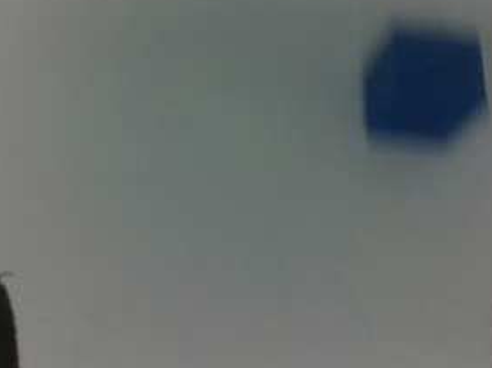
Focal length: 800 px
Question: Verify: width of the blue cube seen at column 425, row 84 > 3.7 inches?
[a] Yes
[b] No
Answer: [b]

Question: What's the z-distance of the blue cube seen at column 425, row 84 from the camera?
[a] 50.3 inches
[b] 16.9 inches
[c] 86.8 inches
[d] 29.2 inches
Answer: [b]

